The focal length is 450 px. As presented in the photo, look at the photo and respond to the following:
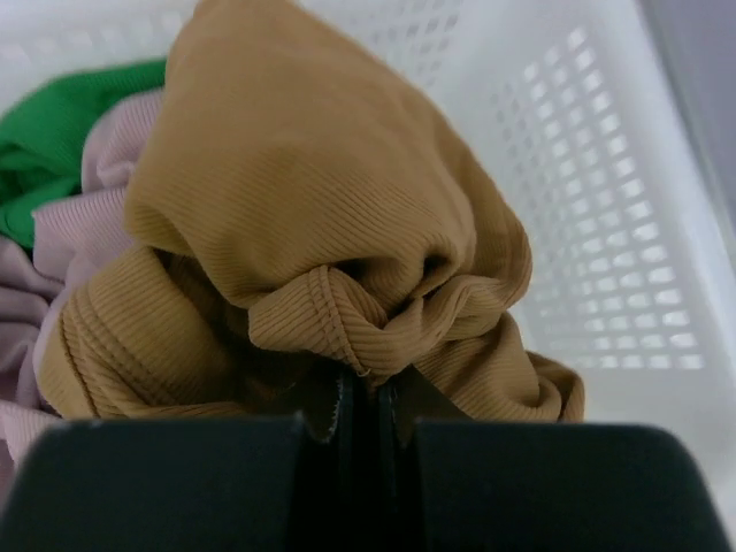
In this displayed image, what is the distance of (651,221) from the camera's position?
0.20 metres

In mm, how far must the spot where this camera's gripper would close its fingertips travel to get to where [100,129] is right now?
118

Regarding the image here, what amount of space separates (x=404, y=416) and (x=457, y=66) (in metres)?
0.22

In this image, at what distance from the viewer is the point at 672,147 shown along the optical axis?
188 millimetres

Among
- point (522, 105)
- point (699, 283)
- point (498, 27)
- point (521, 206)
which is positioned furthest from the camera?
point (521, 206)

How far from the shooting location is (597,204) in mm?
221

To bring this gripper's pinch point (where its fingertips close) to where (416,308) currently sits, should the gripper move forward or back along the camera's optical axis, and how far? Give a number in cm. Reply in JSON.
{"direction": "back", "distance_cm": 4.5}

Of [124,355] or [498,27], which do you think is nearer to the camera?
[124,355]

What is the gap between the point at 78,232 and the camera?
14.3cm

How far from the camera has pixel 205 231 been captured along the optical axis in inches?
3.77

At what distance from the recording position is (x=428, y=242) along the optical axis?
0.10m

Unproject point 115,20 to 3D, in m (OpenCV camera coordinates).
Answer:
(-0.087, -0.089, 0.151)

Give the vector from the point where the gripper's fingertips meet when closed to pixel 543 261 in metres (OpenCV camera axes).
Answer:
(0.101, -0.031, 0.113)

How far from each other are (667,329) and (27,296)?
26.6 cm

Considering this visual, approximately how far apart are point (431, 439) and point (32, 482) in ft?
0.10

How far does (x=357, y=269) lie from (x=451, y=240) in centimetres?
2.3

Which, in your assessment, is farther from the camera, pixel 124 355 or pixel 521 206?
pixel 521 206

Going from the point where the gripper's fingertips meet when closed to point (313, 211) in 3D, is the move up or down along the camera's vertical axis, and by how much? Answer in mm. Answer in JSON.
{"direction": "up", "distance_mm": 34}

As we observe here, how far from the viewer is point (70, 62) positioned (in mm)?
157

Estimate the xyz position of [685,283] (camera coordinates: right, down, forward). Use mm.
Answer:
(138, 1, 196)

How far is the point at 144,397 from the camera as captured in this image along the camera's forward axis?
0.10 metres

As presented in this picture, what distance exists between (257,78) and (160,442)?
94 millimetres

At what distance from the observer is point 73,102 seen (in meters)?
0.16

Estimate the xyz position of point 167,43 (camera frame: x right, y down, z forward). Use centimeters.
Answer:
(-7.6, -8.8, 16.5)

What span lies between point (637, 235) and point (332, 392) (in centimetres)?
18.1

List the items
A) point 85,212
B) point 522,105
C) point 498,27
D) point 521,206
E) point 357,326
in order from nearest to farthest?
point 357,326 → point 85,212 → point 498,27 → point 522,105 → point 521,206

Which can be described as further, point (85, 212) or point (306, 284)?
point (85, 212)
